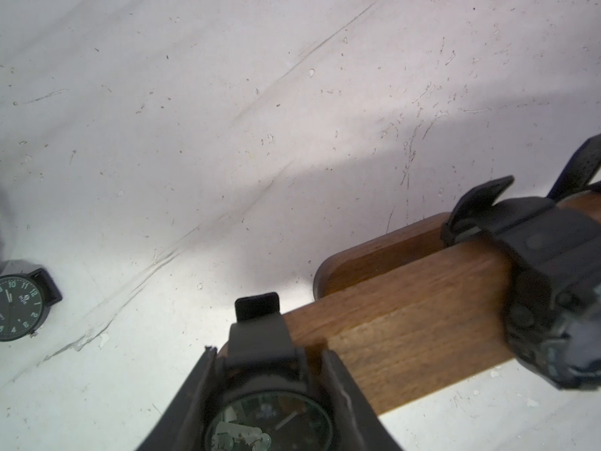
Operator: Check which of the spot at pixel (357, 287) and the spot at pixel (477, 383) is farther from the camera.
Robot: spot at pixel (477, 383)
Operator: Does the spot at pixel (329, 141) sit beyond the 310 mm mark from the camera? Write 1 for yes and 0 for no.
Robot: 0
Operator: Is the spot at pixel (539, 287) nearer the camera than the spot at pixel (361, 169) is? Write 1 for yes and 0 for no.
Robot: 1
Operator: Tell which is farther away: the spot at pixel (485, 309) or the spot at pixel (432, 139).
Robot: spot at pixel (432, 139)
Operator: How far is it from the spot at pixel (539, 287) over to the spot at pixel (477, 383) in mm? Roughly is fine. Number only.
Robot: 145
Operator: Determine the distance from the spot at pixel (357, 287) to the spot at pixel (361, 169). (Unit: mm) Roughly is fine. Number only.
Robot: 103
